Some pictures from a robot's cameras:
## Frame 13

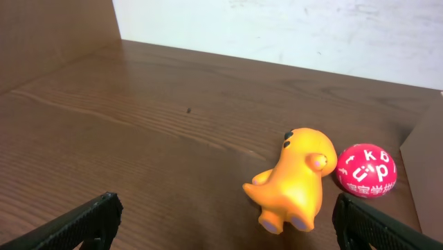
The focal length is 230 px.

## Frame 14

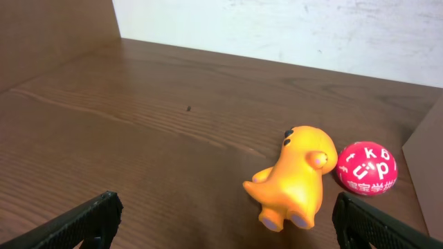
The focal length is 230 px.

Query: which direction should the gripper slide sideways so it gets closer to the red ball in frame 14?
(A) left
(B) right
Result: B
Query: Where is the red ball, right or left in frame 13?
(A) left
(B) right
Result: B
